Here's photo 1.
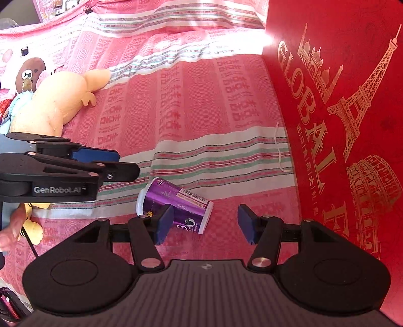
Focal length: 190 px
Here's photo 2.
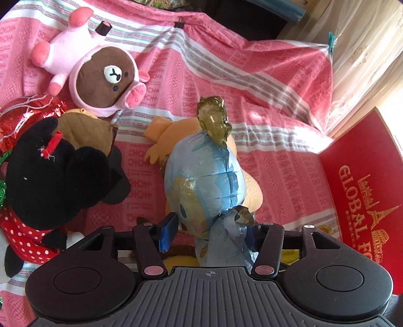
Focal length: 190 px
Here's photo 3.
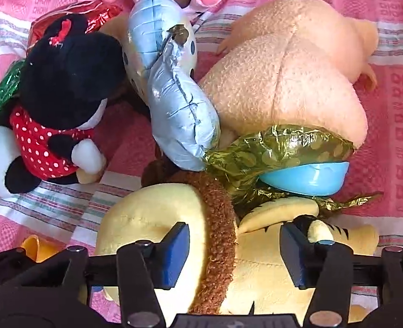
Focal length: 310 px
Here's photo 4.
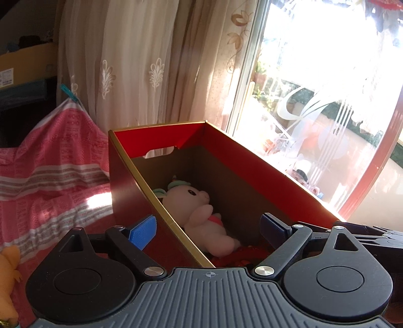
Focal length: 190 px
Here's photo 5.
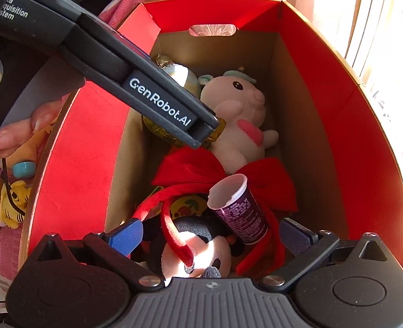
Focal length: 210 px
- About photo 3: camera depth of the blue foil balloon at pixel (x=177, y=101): 0.185 m
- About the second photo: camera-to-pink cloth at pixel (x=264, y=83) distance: 0.507 m
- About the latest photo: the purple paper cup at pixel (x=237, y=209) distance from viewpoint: 0.186 m
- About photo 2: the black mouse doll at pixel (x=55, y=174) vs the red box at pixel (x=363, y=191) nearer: The black mouse doll
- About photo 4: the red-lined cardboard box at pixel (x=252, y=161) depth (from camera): 0.413 m
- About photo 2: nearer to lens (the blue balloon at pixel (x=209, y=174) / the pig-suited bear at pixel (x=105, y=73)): The blue balloon
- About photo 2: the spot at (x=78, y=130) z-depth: 0.207 m
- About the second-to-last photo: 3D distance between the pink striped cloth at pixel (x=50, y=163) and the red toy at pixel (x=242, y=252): 0.588 m
